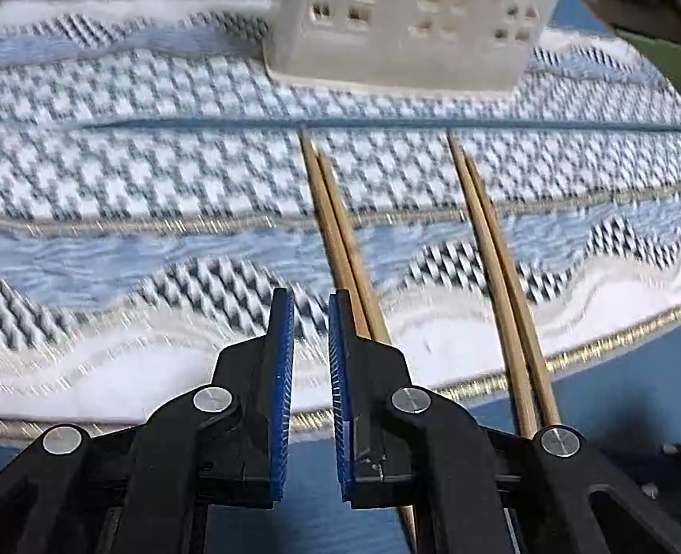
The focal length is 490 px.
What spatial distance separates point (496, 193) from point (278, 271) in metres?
0.145

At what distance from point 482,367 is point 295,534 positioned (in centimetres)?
11.1

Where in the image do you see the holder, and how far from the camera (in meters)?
[408, 3], 0.249 meters

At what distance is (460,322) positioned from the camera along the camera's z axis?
9.04 inches

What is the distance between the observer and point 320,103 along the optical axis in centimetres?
28.2

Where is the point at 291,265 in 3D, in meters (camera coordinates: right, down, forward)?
(-0.023, -0.005, 0.223)

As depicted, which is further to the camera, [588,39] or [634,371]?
[588,39]

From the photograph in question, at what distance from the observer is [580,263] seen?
26.9 cm

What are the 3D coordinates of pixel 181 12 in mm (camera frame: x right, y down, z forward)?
(-120, -195, 312)

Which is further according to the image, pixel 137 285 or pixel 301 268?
pixel 301 268

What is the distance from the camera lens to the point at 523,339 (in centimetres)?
23.2

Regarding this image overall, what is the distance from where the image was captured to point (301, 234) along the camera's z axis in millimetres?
234

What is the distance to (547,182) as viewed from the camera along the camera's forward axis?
0.984 ft

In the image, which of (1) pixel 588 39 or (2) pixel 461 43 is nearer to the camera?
(2) pixel 461 43

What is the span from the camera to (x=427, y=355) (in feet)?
0.711

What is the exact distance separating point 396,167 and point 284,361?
198 millimetres

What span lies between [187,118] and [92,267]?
0.343ft

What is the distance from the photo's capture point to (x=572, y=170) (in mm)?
312
